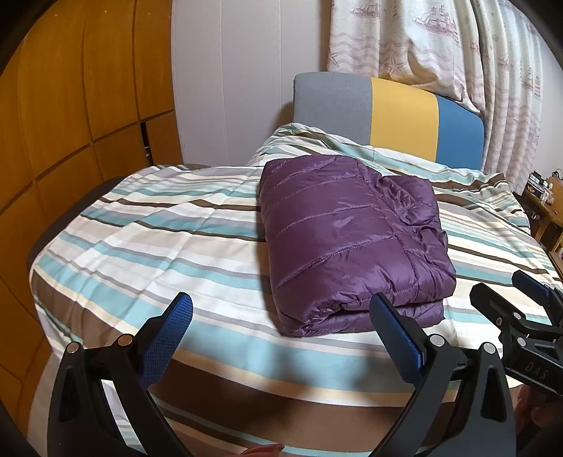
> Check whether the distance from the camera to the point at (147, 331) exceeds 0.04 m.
Yes.
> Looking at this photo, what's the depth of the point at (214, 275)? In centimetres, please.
Estimated at 27.7 cm.
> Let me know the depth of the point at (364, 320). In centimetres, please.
The camera is 19.6 cm from the point at (364, 320).
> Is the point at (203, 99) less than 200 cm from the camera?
Yes.
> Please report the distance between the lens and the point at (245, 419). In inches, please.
Approximately 5.5 in.
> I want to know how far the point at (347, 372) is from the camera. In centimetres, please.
About 17.7 cm from the camera.
